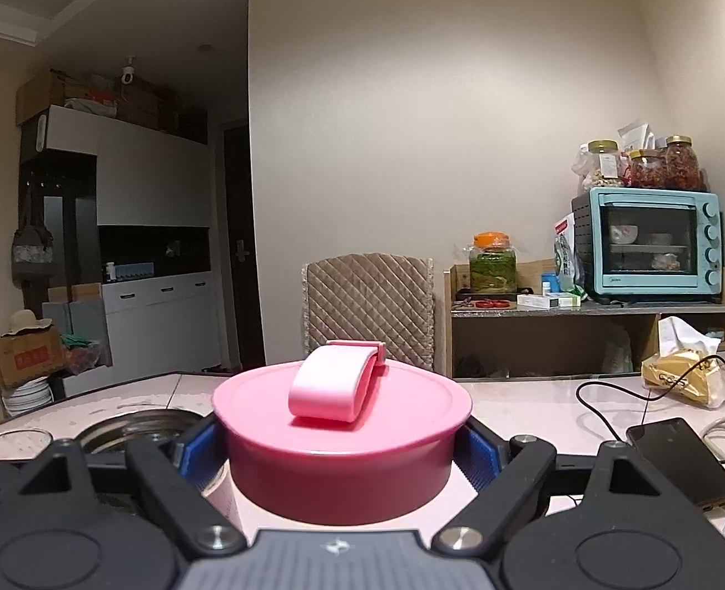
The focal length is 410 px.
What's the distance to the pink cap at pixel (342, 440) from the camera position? About 0.3 ft
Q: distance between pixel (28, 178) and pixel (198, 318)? About 5.5 ft
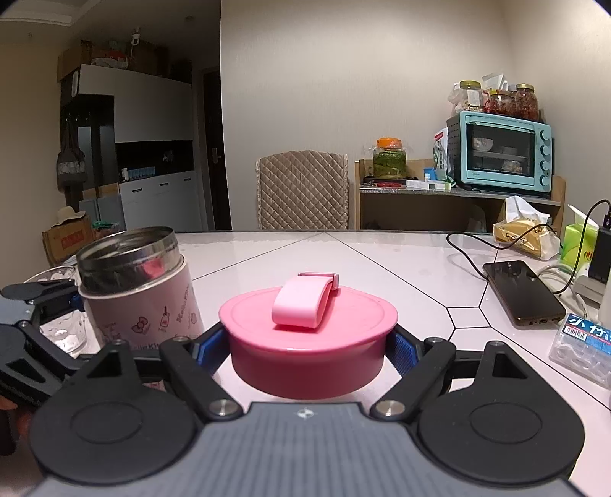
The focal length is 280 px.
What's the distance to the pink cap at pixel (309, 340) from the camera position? About 0.3 ft
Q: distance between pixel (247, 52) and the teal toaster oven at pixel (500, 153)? About 4.5 ft
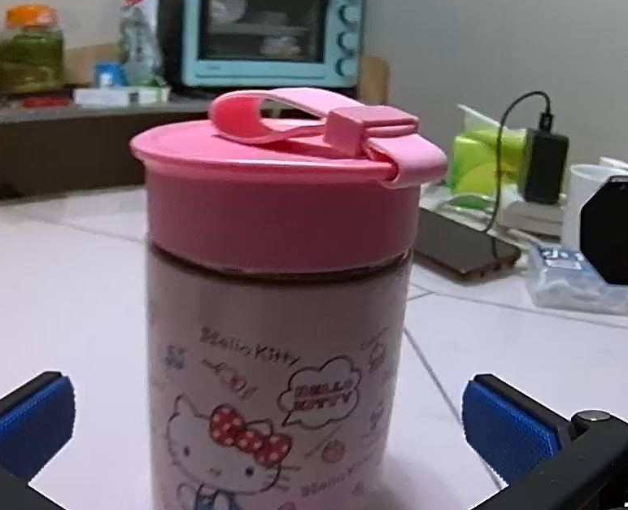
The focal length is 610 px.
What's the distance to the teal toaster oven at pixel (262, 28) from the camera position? About 4.2 ft
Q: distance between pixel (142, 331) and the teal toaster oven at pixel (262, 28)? About 3.5 ft
